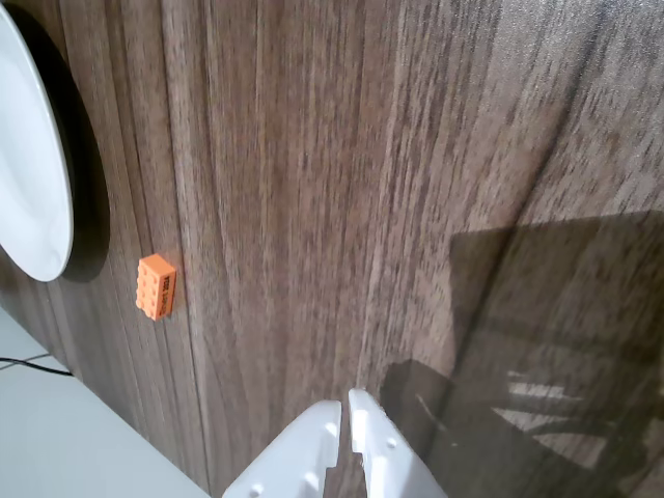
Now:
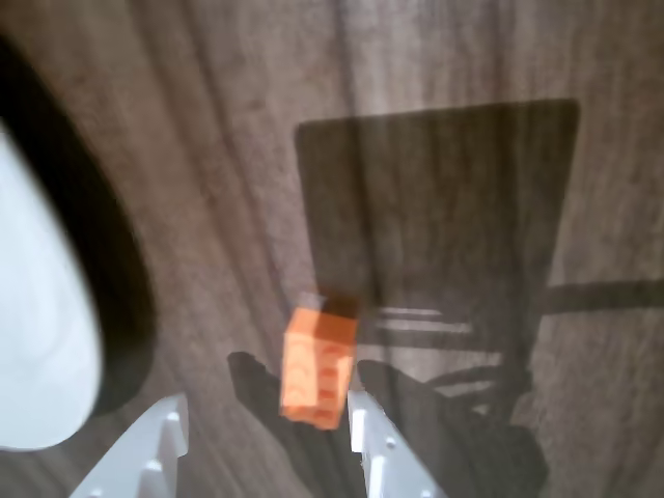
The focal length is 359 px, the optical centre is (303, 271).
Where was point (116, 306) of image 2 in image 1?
[96, 223]
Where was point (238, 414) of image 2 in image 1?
[133, 305]
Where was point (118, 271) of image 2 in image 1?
[99, 206]
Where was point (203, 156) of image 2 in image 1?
[131, 166]
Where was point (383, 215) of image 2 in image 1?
[181, 217]
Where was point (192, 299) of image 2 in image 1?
[122, 231]
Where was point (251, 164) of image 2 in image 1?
[144, 177]
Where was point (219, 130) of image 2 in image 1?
[136, 158]
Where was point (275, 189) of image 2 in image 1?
[151, 191]
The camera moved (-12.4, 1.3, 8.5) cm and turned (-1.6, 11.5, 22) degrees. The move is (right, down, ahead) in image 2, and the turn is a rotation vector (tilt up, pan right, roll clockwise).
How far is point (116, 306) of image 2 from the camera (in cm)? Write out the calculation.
Match in image 1: (96, 223)
Lens distortion: small
With the camera's turn undone = (96, 223) rotated by (1.6, -11.5, -22) degrees = (-19, 314)
Parallax in x = -19 - 116 = -135 px
Pixels from centre = -19 - 303 = -322 px
Depth = (focal length × move right - pixels from centre × move ahead) / parallax = (359 × (-12.4) - (-322) × 8.5) / (-135) = (-4451.6 - (-2737)) / (-135) = -1714.6 / (-135) = 12.7 cm
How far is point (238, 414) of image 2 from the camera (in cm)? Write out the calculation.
Match in image 1: (133, 305)
Lens distortion: small
With the camera's turn undone = (133, 305) rotated by (1.6, -11.5, -22) degrees = (65, 382)
Parallax in x = 65 - 238 = -173 px
Pixels from centre = 65 - 303 = -238 px
Depth = (focal length × move right - pixels from centre × move ahead) / parallax = (359 × (-12.4) - (-238) × 8.5) / (-173) = (-4451.6 - (-2023)) / (-173) = -2428.6 / (-173) = 14.0 cm
